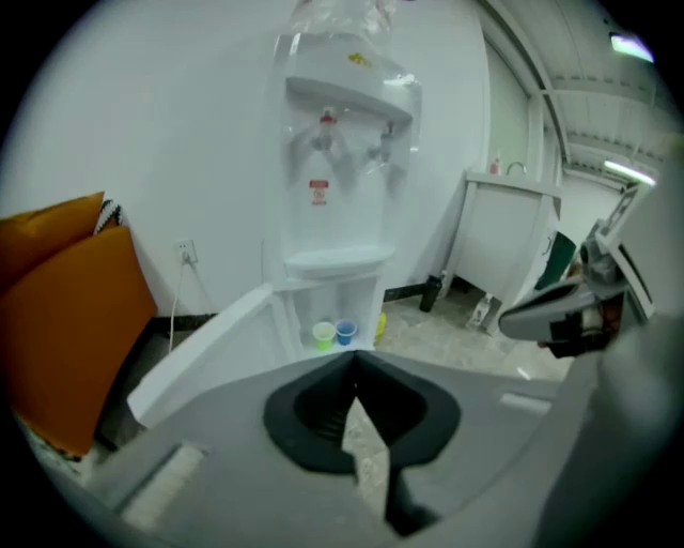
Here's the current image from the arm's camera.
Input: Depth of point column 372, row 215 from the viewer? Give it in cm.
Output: Point column 372, row 215 sits about 33.5 centimeters away.
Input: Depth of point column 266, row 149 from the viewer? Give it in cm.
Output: Point column 266, row 149 sits about 18.7 centimeters away.
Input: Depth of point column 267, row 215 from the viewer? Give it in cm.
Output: Point column 267, row 215 sits about 22.4 centimeters away.
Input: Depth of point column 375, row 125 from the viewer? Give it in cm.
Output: Point column 375, row 125 sits about 25.2 centimeters away.
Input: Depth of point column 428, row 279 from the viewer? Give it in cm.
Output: Point column 428, row 279 sits about 84.2 centimeters away.
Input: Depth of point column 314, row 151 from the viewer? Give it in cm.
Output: Point column 314, row 151 sits about 23.4 centimeters away.
